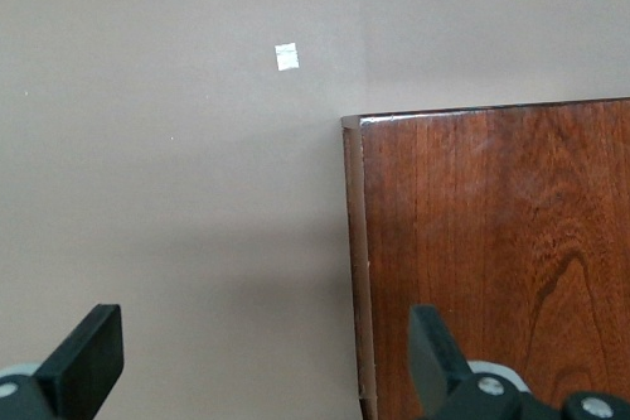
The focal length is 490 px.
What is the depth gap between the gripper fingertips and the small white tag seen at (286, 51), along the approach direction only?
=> 16.6 inches
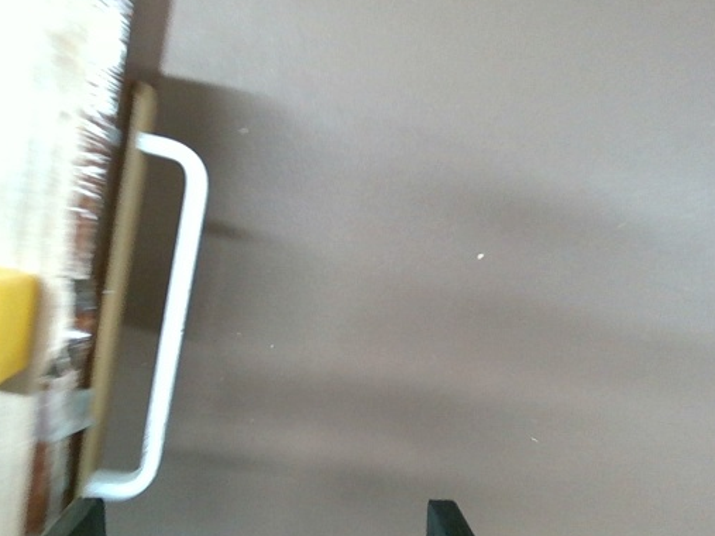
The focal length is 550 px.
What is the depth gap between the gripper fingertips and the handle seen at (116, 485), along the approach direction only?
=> 3.5 inches
